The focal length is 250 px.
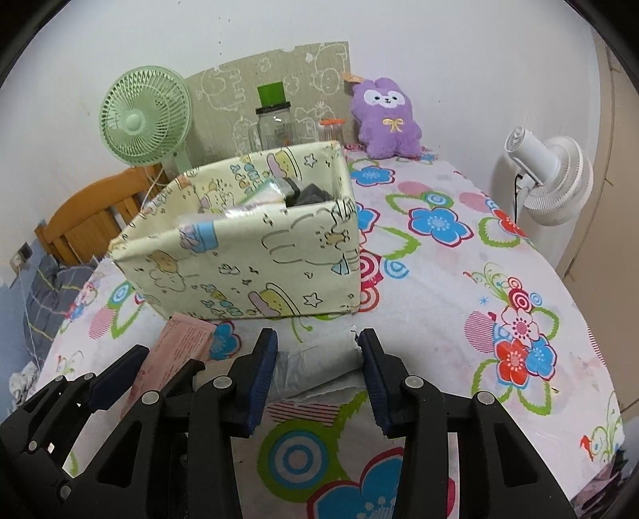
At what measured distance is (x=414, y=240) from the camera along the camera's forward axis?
0.25 metres

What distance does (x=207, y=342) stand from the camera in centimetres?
13.7

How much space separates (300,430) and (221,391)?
89 millimetres

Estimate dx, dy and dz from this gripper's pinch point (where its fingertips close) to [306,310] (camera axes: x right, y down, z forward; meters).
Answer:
(-0.009, -0.009, 0.056)

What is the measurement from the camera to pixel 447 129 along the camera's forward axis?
516 millimetres

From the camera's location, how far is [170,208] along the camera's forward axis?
0.737ft

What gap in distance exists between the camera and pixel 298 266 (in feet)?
0.51

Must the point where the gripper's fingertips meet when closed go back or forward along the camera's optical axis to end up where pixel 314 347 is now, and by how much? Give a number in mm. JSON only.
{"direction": "back", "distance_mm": 20}

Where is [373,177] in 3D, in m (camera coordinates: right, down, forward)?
(0.093, -0.160, 0.381)

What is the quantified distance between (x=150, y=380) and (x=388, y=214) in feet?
0.95

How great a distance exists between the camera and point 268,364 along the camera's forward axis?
0.318 feet

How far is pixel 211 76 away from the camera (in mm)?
416

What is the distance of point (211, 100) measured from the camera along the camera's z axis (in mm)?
461

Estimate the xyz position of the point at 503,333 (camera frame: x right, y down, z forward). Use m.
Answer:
(0.144, 0.046, 0.147)

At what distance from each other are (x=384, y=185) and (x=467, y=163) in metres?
0.45

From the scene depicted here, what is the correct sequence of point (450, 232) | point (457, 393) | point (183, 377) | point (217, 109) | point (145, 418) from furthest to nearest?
point (217, 109) > point (450, 232) > point (457, 393) > point (183, 377) > point (145, 418)

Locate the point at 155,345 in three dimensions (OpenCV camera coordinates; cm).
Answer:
(-10.3, 4.6, 12.7)

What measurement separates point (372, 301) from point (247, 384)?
0.14 meters

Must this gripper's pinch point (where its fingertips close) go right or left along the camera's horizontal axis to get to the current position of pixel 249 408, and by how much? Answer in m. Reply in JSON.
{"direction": "left", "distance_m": 0.023}

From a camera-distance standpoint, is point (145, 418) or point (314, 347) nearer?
point (145, 418)

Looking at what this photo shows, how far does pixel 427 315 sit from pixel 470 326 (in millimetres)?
38

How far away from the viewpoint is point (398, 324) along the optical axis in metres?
0.18

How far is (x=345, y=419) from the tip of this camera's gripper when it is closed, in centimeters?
5.7

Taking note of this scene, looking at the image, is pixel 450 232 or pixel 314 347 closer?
pixel 314 347

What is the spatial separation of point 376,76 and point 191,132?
1.612 feet

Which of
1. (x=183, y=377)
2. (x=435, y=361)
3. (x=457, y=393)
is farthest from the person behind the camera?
(x=435, y=361)

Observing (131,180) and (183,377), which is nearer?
(183,377)
